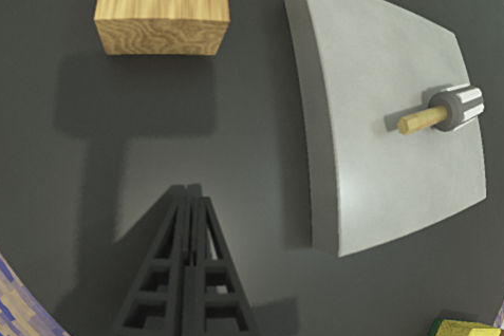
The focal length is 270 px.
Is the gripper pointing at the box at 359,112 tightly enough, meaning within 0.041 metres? no
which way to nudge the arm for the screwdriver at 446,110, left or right right
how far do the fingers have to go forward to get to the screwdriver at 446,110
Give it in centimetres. 2.4 centimetres
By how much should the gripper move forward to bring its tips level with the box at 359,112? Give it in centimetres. 2.7 centimetres
